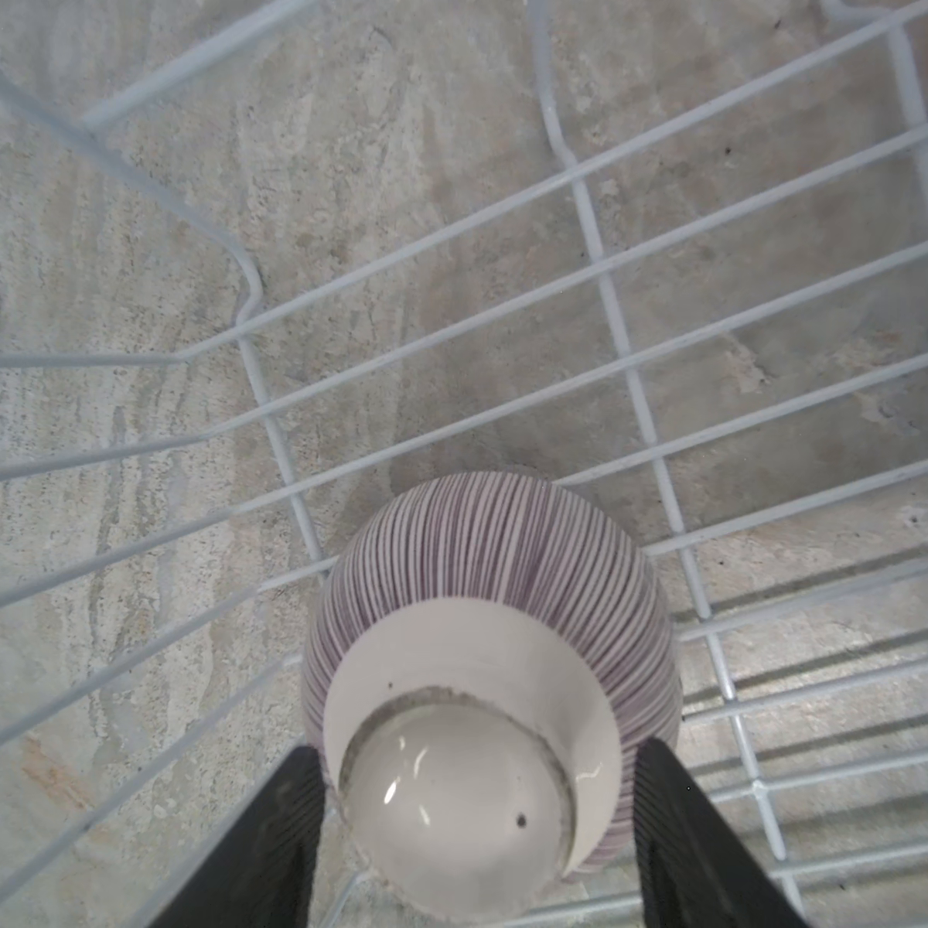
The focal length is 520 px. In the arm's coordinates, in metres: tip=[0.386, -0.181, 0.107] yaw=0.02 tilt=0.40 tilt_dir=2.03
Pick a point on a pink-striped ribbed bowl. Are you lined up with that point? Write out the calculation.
Pink-striped ribbed bowl: at (517, 665)
Going straight down, the gripper lands at: (470, 750)
Offset right in the image ≈ 0.008 m
Offset up in the image ≈ 0.013 m
Image right, in the arm's axes = (cos(yaw), sin(yaw)) = (cos(0.02), sin(0.02)) = (1.000, 0.020)
Image up, in the arm's axes = (-sin(yaw), cos(yaw)) = (-0.020, 1.000)
Move = offset right × image right + offset up × image up = 0.008 × (1.000, 0.020) + 0.013 × (-0.020, 1.000) = (0.008, 0.013) m
New position = tip + move = (0.386, -0.181) + (0.008, 0.013) = (0.394, -0.168) m
Length of the move = √(0.008² + 0.013²) = 0.015 m
Lined up (within 0.02 m)? 0.015 < 0.02, so yes
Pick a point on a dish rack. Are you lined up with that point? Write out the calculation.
Dish rack: at (863, 30)
Going straight down, the gripper lands at: (470, 750)
Offset right in the image ≈ 0.100 m
Offset up in the image ≈ 0.162 m
Image right, in the arm's axes = (cos(yaw), sin(yaw)) = (cos(0.02), sin(0.02)) = (1.000, 0.020)
Image up, in the arm's axes = (-sin(yaw), cos(yaw)) = (-0.020, 1.000)
Move = offset right × image right + offset up × image up = 0.100 × (1.000, 0.020) + 0.162 × (-0.020, 1.000) = (0.097, 0.164) m
New position = tip + move = (0.386, -0.181) + (0.097, 0.164) = (0.483, -0.017) m
Length of the move = √(0.097² + 0.164²) = 0.191 m
Lined up (within 0.02 m)? 0.191 ≥ 0.02, so no
